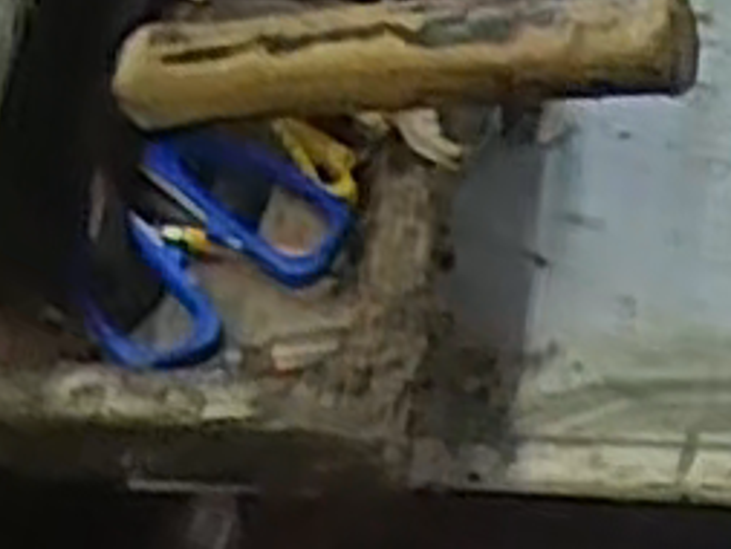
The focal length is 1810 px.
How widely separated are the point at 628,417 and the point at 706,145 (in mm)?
133

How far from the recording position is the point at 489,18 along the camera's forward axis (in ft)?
1.862

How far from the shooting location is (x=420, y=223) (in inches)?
23.27

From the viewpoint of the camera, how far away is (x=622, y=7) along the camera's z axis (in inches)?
21.55

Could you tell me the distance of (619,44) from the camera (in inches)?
21.56

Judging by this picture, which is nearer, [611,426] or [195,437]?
[195,437]

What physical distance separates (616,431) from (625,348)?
37 mm

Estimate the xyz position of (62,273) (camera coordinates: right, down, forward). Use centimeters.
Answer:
(-10.2, 0.0, 62.2)

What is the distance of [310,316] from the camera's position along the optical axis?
2.044 feet

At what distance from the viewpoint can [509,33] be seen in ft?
1.844

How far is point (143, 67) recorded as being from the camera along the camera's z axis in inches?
24.36

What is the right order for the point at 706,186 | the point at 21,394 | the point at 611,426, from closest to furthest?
the point at 21,394 → the point at 611,426 → the point at 706,186

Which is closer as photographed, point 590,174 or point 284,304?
point 284,304

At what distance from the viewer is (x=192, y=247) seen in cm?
63.5

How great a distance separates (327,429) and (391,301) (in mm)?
44

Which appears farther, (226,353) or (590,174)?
(590,174)

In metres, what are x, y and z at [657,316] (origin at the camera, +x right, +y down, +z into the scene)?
(0.106, 0.015, 0.656)

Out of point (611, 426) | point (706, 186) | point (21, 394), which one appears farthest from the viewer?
point (706, 186)

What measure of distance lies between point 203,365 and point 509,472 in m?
0.114

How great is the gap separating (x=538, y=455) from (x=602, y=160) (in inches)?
5.37

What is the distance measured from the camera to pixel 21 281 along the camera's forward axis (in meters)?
0.621

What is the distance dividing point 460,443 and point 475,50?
142 millimetres

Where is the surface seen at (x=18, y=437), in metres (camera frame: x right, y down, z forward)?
(-0.109, 0.052, 0.581)
